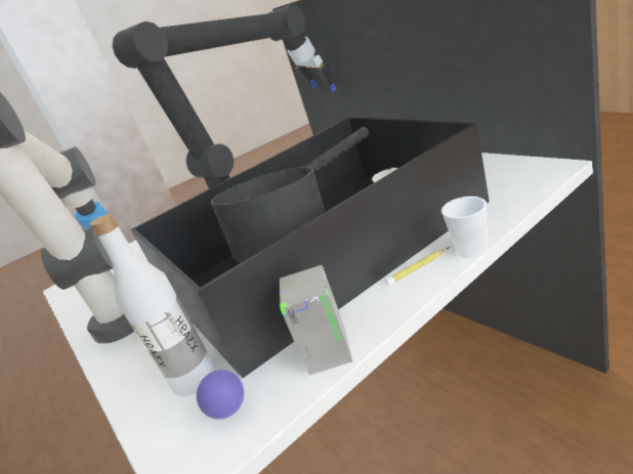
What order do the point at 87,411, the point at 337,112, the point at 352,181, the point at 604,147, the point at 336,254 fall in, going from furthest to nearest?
the point at 604,147 > the point at 87,411 > the point at 337,112 > the point at 352,181 > the point at 336,254

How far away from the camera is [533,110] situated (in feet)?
3.384

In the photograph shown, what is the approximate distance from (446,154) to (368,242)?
226mm

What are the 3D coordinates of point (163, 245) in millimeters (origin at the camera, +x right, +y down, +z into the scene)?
(-328, 18, 1024)

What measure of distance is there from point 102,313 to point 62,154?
34.9cm

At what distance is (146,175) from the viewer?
2351 mm

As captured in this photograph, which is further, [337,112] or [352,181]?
[337,112]

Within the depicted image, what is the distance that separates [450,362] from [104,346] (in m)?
0.982

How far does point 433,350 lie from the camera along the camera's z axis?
151.7 cm

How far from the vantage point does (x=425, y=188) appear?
86.4 centimetres

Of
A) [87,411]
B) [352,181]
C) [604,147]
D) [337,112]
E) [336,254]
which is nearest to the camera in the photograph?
[336,254]

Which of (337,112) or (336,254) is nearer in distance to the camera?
(336,254)

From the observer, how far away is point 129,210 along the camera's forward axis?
2.335 metres

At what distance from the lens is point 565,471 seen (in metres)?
1.074

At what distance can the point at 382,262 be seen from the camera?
2.780 ft

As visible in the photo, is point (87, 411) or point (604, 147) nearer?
point (87, 411)

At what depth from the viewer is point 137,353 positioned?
89.1cm

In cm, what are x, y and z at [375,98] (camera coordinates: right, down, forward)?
(17.2, -40.3, 139.0)

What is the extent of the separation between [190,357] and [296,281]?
0.671 feet

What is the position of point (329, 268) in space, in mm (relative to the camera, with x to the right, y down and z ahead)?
(21, 52, 784)

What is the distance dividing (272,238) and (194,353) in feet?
0.752

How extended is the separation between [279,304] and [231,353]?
0.102m

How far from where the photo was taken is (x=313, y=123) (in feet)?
5.564
